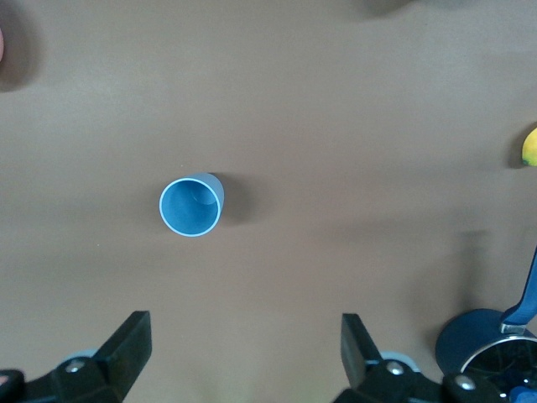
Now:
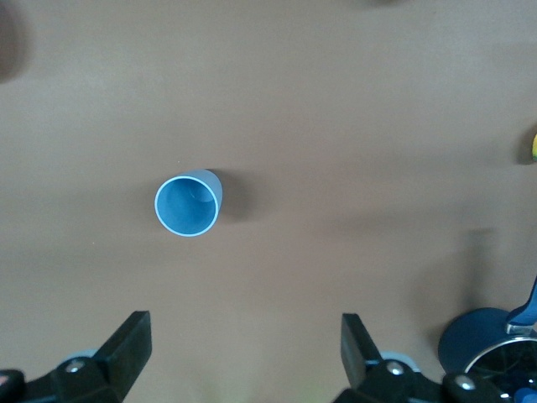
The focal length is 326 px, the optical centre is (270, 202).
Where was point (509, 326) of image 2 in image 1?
[503, 325]
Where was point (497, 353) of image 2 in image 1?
[493, 352]
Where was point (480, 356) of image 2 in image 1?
[475, 355]
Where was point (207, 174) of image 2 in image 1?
[209, 177]
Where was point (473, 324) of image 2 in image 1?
[469, 324]
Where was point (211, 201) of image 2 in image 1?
[214, 203]
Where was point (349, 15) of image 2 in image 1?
[345, 26]
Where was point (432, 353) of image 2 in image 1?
[429, 353]
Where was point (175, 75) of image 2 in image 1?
[180, 83]
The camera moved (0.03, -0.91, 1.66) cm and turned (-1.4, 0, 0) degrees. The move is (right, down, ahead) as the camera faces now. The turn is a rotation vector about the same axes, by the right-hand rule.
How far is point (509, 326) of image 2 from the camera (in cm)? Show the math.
Same point in image 1: (503, 325)
Lens distortion: small
Without the rotation = (503, 325) rotated by (1.4, 0, 0) degrees = (501, 316)
Parallax in y = 316 − 326 = -10 px
Pixels from centre = 316 − 202 = 114 px
Depth = (focal length × move down − pixels from centre × move ahead) / parallax = (326 × (-0.91) − 114 × 1.66) / (-10) = (-296.66 − 189.24) / (-10) = -485.9 / (-10) = 48.6 cm
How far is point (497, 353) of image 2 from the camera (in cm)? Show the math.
Same point in image 1: (493, 352)
Lens distortion: small
Without the rotation = (493, 352) rotated by (1.4, 0, 0) degrees = (491, 342)
Parallax in y = 342 − 353 = -11 px
Pixels from centre = 342 − 202 = 140 px
Depth = (focal length × move down − pixels from centre × move ahead) / parallax = (326 × (-0.91) − 140 × 1.66) / (-11) = (-296.66 − 232.4) / (-11) = -529.06 / (-11) = 48.1 cm
